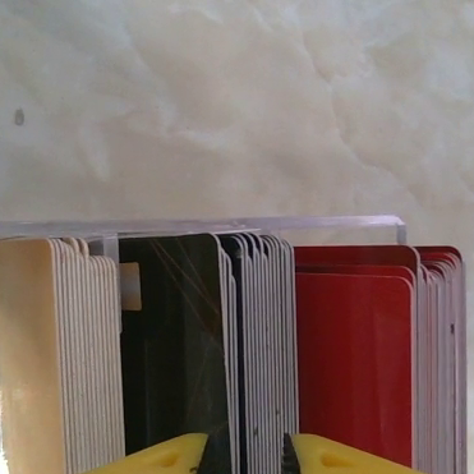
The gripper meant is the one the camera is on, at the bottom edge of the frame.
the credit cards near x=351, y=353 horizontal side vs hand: right
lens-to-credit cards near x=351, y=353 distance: 10.0cm
